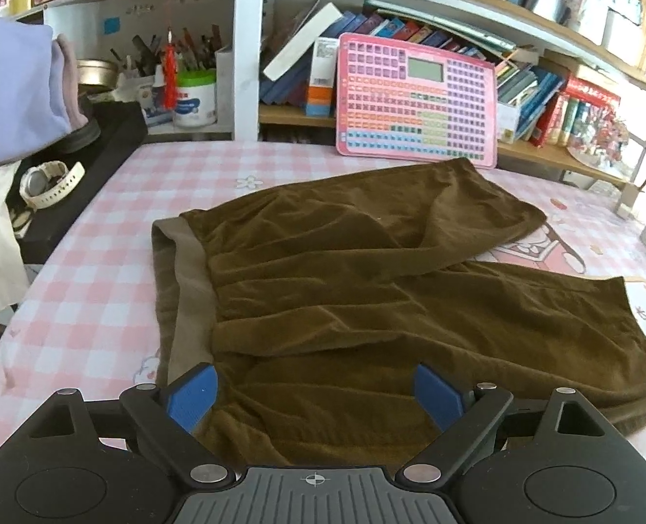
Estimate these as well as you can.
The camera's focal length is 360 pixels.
### Does the pink checked tablecloth near column 87, row 294 or the pink keyboard toy near column 418, row 99 sit farther from the camera?
pink keyboard toy

### depth from camera for the white watch near column 50, row 182
[cm] Leave out the unit.
38.2

### Find the depth of the surface at column 100, row 251. [cm] Leave out the unit.
33.2

### Compared with the surface at column 325, row 8, is the surface at column 111, row 364 farther from the camera? Write 1 for yes and 0 for no.
0

### Tell me which of the surface at column 361, row 358 and the surface at column 538, row 232 sits nearer to the lens.
surface at column 361, row 358

### What's the depth of the surface at column 339, row 428 in this frame (cm)? Leave out the unit.
20.4

